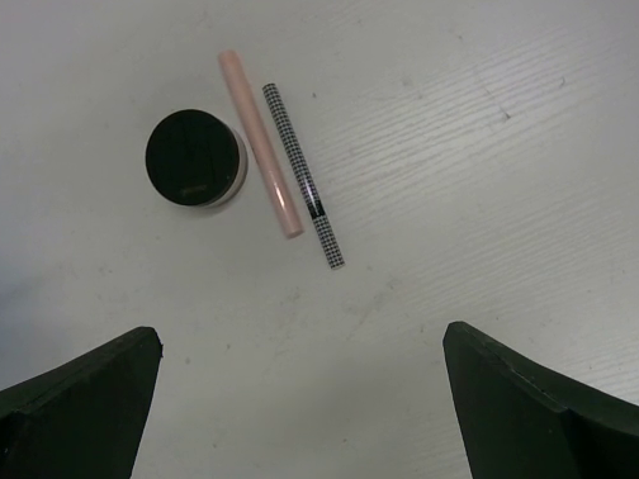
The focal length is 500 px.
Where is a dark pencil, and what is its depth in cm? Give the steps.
Pixel: (304, 175)
Edge pixels: (268, 84), (338, 267)
Size in pixels = √((338 − 268)² + (267 − 84)²) = 196 px
Actual size ≈ 13.0 cm
Distance from the camera = focal length × actual size ÷ size in pixels = 500 × 13.0 ÷ 196 = 33.2 cm
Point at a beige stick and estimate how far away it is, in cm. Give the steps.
Pixel: (261, 143)
Edge pixels: (225, 51), (296, 235)
Size in pixels = √((296 − 225)² + (235 − 51)²) = 197 px
Actual size ≈ 13.4 cm
Distance from the camera = focal length × actual size ÷ size in pixels = 500 × 13.4 ÷ 197 = 34.0 cm
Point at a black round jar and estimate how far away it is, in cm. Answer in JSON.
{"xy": [195, 155], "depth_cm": 32.1}
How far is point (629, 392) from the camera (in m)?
0.308
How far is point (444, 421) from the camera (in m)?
0.329
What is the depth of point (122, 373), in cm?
12.2
